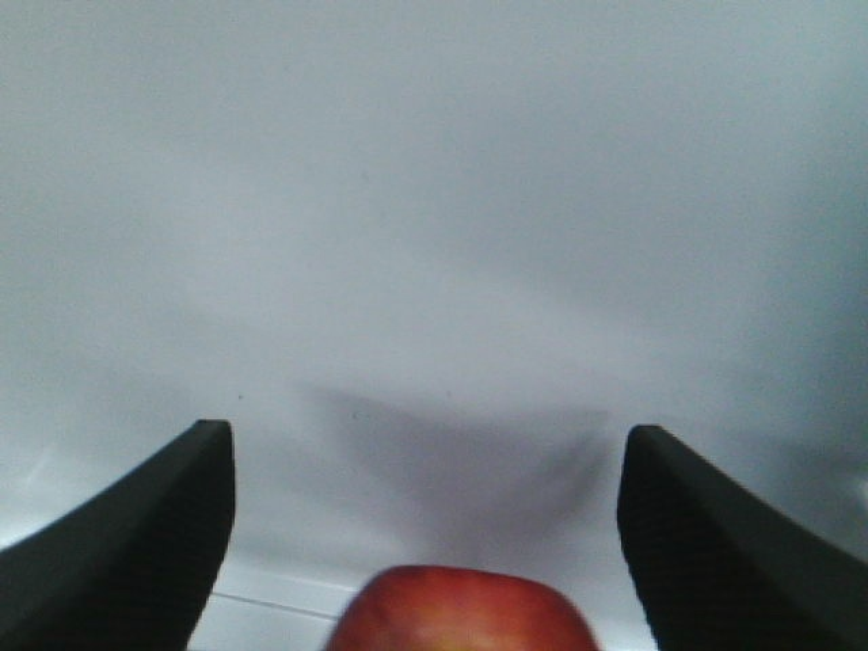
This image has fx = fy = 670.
you're the gripper. is the apple less than 2cm from your fingertips? -> no
